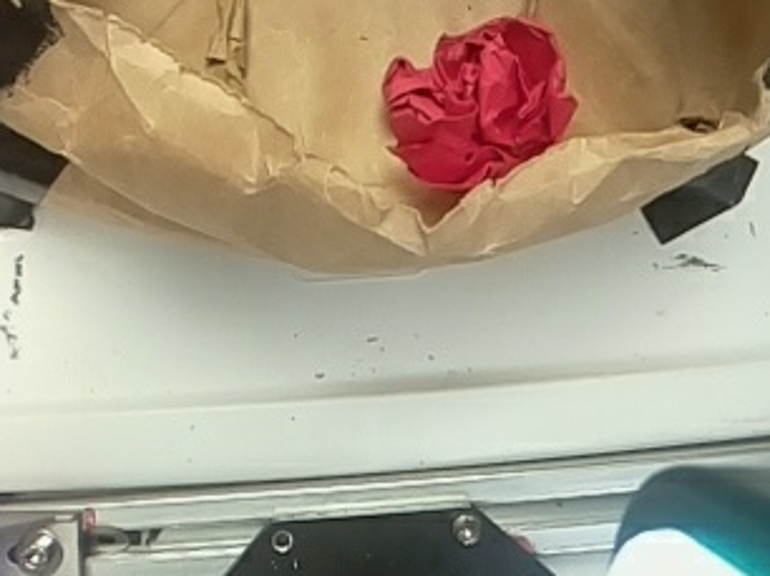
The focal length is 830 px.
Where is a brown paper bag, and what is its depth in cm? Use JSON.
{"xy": [225, 16], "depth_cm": 28.8}
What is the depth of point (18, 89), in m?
0.187
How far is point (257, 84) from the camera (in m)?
0.296
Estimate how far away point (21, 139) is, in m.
0.207
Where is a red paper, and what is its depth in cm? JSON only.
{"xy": [489, 109], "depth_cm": 25.6}
